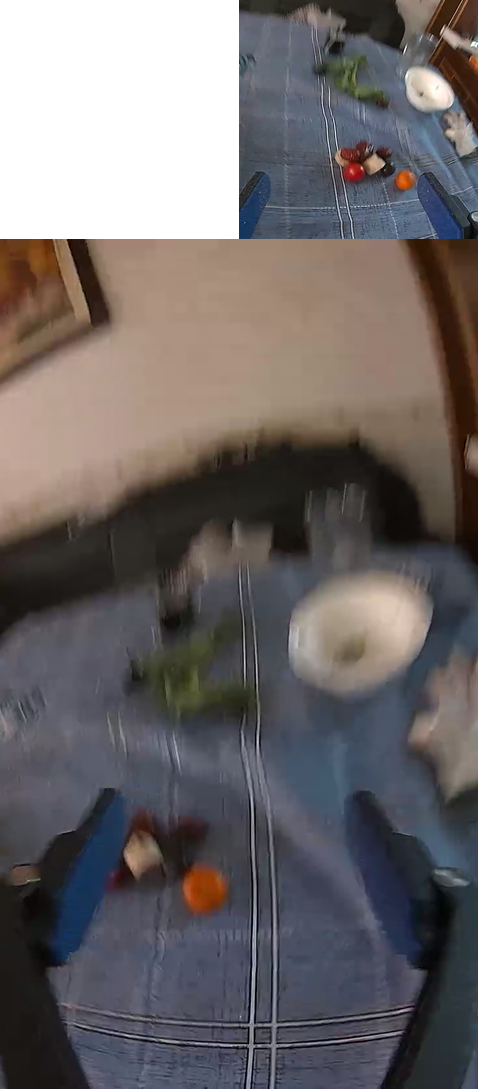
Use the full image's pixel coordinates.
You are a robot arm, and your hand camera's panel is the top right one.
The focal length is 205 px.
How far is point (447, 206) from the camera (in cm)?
7.5
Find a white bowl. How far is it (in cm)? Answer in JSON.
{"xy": [428, 90], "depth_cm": 54.8}
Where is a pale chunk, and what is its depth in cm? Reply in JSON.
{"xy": [374, 163], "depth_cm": 30.8}
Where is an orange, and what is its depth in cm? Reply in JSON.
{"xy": [404, 180], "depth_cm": 30.9}
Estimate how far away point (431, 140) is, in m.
0.43
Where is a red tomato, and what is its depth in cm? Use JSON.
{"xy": [354, 172], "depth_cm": 28.8}
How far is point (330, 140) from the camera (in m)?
0.34
